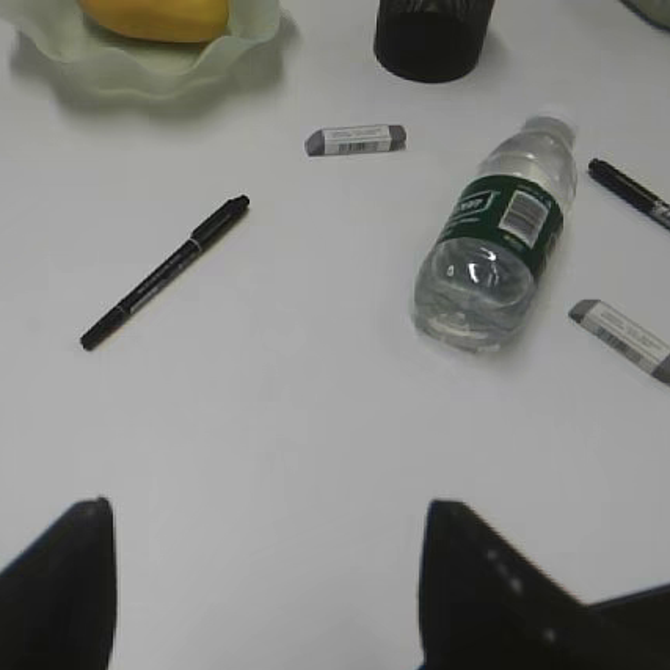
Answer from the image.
Can I get the width of the bottle in cm?
Roughly 5.3 cm.
Which is the more faraway one, the eraser located at [623, 336] or the yellow mango?
The yellow mango.
Looking at this photo, what's the depth of the bottle in cm?
Roughly 39.0 cm.
depth of the pen located at [212, 228]
Report lengths in cm.
Roughly 46.2 cm.
